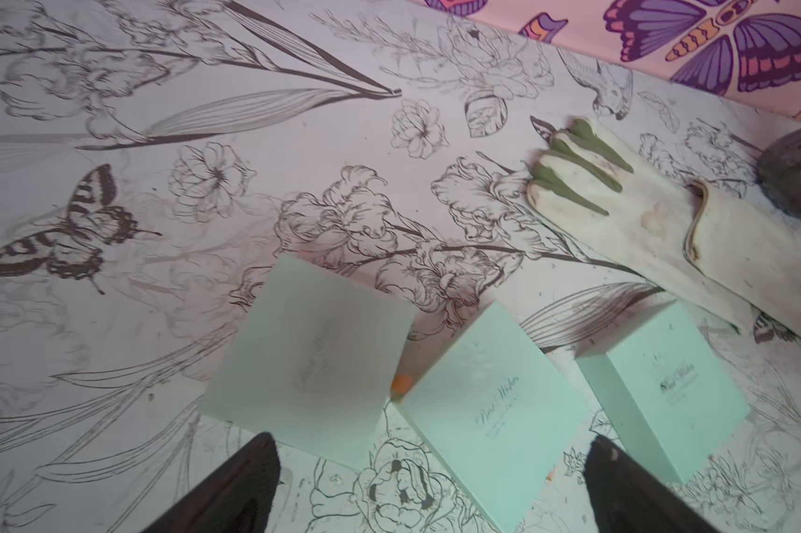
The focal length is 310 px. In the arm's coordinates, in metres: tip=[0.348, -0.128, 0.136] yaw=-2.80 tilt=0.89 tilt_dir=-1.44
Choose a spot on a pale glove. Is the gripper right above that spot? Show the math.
Pale glove: pixel (680, 233)
Spot straight below the gripper: (385, 432)
Error right in the picture ≈ 0.293 m
Error up in the picture ≈ 0.172 m
Picture right, in the arm's axes = (cos(yaw), sin(yaw)) = (cos(-2.80), sin(-2.80)) = (-0.942, -0.335)
Picture up, in the arm's axes = (-sin(yaw), cos(yaw)) = (0.335, -0.942)
Move = error right × picture right + error up × picture up = 0.293 × (-0.942, -0.335) + 0.172 × (0.335, -0.942) = (-0.218, -0.260) m
Goal = tip + move = (0.348, -0.128) + (-0.218, -0.260) = (0.130, -0.388) m
Length of the move = √((-0.218)² + (-0.260)²) = 0.339 m
Lined up (within 0.02 m)? 0.339 ≥ 0.02, so no
